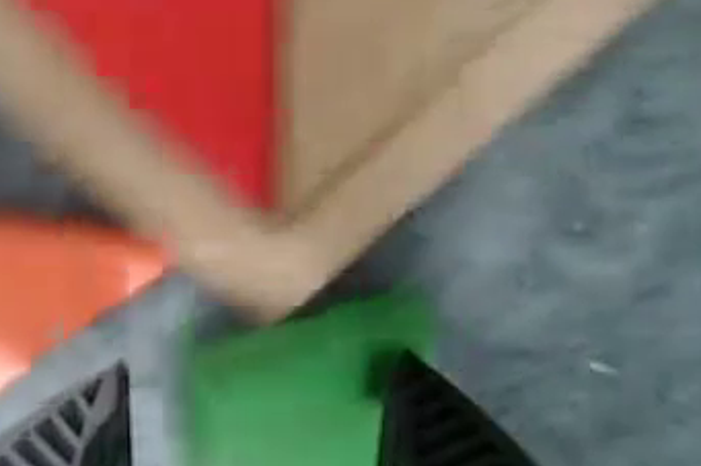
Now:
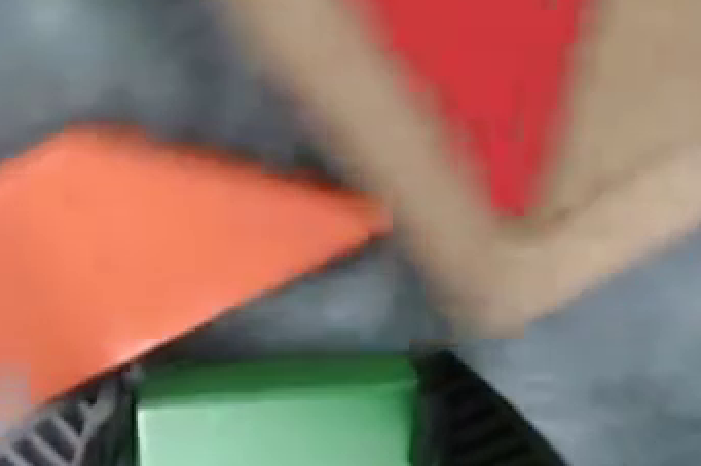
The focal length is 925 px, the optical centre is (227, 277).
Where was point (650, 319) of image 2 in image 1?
[436, 271]
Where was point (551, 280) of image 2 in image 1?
[316, 259]
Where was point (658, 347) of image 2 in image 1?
[452, 295]
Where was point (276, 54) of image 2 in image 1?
[17, 118]
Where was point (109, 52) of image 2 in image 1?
out of view
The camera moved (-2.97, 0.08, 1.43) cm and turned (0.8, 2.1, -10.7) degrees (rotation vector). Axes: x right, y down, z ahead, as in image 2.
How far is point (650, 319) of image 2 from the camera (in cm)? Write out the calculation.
Same point in image 1: (436, 271)
Lens distortion: small
Corrected for the turn = (436, 271) rotated by (-0.8, -2.1, 10.7) degrees = (397, 319)
Shift in x = 397 - 650 = -253 px
Pixels from centre = 397 - 227 = 170 px
Depth = (focal length * move right - pixels from centre * move ahead) / shift = (925 * (-2.97) - 170 * 1.43) / (-253) = (-2747.25 - 243.1) / (-253) = -2990.35 / (-253) = 11.8 cm
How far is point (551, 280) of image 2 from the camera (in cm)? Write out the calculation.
Same point in image 1: (316, 259)
Lens distortion: small
Corrected for the turn = (316, 259) rotated by (-0.8, -2.1, 10.7) degrees = (283, 286)
Shift in x = 283 - 551 = -268 px
Pixels from centre = 283 - 227 = 56 px
Depth = (focal length * move right - pixels from centre * move ahead) / shift = (925 * (-2.97) - 56 * 1.43) / (-268) = (-2747.25 - 80.08) / (-268) = -2827.33 / (-268) = 10.5 cm
